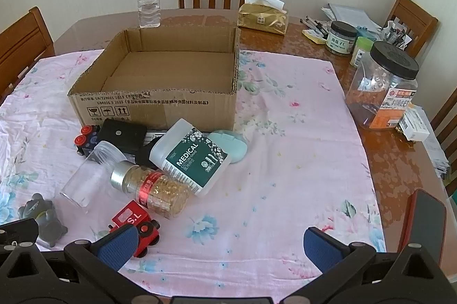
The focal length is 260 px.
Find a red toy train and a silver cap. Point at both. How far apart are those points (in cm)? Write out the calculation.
Red toy train: at (133, 214), depth ≈ 27.5 cm
Silver cap: at (121, 168), depth ≈ 29.4 cm
Gap in the image plane ≈ 5.5 cm
Depth gap = 29.4 − 27.5 = 1.9 cm
Straight-line distance = √(gap in the image plane² + depth gap²) = √(5.5² + 1.9²) = 5.8 cm
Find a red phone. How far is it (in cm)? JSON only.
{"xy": [425, 221], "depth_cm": 28.8}
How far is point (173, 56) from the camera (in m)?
0.501
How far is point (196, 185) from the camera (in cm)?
29.1
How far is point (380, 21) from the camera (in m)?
1.204
